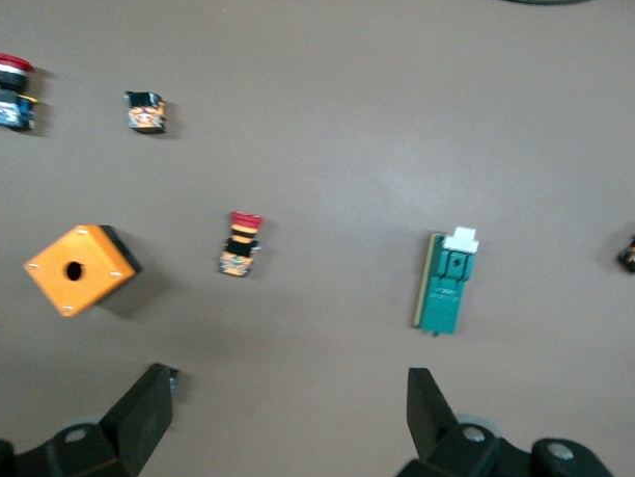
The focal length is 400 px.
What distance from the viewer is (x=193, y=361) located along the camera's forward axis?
0.508 metres

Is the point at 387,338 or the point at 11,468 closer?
the point at 11,468

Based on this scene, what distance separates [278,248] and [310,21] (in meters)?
0.283

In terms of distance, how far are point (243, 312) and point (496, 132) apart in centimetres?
39.5

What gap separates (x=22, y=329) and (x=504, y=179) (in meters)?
0.637

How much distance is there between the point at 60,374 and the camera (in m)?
0.503

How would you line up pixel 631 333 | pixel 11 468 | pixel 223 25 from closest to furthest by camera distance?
pixel 11 468 < pixel 223 25 < pixel 631 333

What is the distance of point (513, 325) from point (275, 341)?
12.24 inches

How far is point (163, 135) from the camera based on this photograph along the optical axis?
495mm

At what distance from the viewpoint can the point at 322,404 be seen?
20.33 inches

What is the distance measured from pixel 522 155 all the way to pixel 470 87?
109 mm

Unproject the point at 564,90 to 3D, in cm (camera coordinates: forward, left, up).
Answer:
(51.1, -31.9, 19.0)

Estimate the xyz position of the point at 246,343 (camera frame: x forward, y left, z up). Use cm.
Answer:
(50.9, 9.0, -13.3)

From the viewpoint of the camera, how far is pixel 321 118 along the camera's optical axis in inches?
19.74

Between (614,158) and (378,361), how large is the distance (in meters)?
0.407

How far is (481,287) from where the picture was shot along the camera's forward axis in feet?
1.698

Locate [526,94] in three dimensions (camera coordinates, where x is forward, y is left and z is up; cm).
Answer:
(51.0, -26.8, 18.5)

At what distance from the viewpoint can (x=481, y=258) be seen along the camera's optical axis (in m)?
0.516

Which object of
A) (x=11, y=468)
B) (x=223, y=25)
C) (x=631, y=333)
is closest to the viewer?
(x=11, y=468)

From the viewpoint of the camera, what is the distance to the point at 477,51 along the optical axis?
505 millimetres

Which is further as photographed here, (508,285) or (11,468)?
(508,285)

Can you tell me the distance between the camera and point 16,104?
18.22 inches
